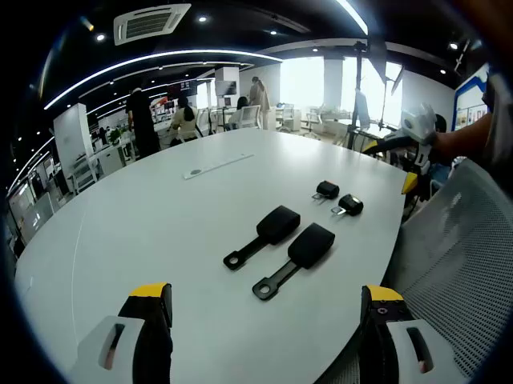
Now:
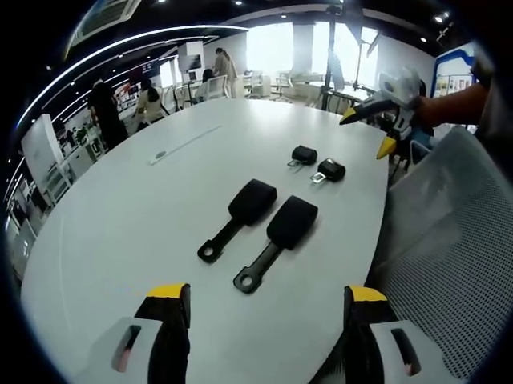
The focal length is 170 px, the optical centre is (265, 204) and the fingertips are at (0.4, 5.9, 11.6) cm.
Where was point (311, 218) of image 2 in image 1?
[328, 243]
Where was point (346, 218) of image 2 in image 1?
[360, 247]
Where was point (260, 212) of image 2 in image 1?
[284, 234]
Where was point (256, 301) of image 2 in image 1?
[272, 308]
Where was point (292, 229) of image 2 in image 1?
[311, 251]
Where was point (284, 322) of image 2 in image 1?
[294, 329]
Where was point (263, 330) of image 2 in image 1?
[274, 334]
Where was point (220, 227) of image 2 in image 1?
[246, 242]
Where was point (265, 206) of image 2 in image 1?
[289, 229]
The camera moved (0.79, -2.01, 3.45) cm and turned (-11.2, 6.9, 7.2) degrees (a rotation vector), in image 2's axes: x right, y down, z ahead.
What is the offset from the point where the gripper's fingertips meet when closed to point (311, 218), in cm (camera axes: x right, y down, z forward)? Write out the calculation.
Match in image 1: (328, 243)
Lens distortion: too large to triangulate
Depth: about 22.8 cm
Right of the camera: about 6.4 cm
Down from the camera: about 1.9 cm
Offset = (right, down, depth) - fingertips = (6.4, 1.9, 22.8) - (0.4, 5.9, 11.6) = (6.0, -4.0, 11.2) cm
Between the fingers? no
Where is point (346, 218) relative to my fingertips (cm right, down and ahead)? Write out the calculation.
Match in image 1: (360, 247)
Lens distortion: too large to triangulate
Depth: about 25.9 cm
Right of the camera: about 13.5 cm
Down from the camera: about 2.3 cm
Offset = (right, down, depth) - fingertips = (13.5, 2.3, 25.9) - (0.4, 5.9, 11.6) = (13.1, -3.6, 14.3) cm
Between the fingers? no
